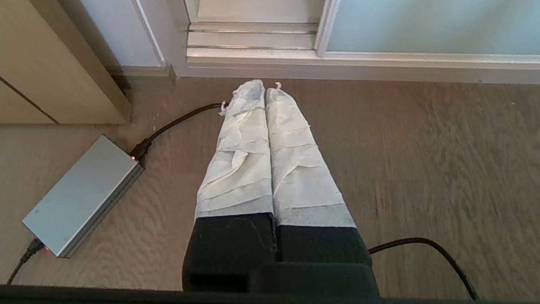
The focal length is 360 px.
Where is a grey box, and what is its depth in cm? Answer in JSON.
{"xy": [86, 193], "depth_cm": 67.2}
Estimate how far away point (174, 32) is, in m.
0.68
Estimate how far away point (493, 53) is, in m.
0.72
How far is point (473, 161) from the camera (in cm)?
71.6
